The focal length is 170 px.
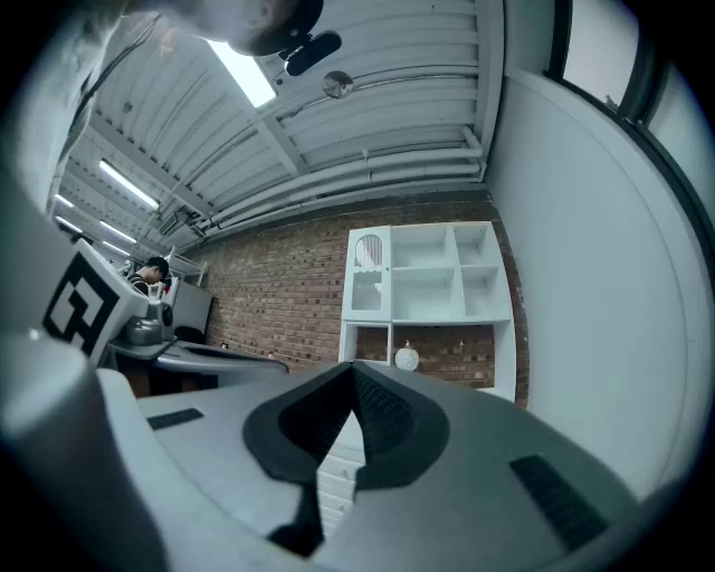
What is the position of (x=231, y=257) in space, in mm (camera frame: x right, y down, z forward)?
(-1831, -308, 2126)

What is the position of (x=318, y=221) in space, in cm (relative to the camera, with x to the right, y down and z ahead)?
(-42.0, -62.9, 178.7)

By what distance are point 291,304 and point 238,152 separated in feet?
6.072

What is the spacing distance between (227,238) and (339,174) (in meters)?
2.259

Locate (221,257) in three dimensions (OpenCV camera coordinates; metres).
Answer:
(-2.137, -0.332, 2.235)

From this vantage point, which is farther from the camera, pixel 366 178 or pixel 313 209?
pixel 313 209

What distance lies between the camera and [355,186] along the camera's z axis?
156.0 centimetres

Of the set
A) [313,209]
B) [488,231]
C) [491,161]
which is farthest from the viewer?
[313,209]

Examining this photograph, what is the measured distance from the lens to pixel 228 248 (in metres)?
2.251

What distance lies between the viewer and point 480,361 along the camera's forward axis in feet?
3.028

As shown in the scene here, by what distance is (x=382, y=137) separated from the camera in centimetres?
132.5

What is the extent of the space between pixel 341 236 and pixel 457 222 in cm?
103.5

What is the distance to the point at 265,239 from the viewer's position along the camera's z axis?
1.988m

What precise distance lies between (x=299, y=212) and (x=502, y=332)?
2256 millimetres

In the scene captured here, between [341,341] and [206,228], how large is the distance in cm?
310.5

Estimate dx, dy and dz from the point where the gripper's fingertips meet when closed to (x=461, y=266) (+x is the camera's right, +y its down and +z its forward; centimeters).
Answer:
(62.5, -12.4, 78.9)

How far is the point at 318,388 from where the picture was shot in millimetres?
72

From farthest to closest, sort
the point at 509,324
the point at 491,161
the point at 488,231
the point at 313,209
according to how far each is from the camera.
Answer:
the point at 313,209, the point at 491,161, the point at 488,231, the point at 509,324

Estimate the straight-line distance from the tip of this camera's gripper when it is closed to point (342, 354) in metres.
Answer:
0.923

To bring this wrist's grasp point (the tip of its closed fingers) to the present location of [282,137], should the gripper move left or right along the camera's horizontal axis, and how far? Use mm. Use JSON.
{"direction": "left", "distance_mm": 718}

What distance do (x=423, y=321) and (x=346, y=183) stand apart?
1.357m

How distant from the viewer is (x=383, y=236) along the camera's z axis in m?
1.102

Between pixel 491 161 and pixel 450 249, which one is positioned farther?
pixel 491 161

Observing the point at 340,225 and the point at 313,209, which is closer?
the point at 340,225

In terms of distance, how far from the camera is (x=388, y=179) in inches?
53.72

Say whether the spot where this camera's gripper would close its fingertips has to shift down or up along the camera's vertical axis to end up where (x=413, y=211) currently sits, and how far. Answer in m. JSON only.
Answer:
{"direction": "up", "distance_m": 0.681}

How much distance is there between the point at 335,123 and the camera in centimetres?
121.5
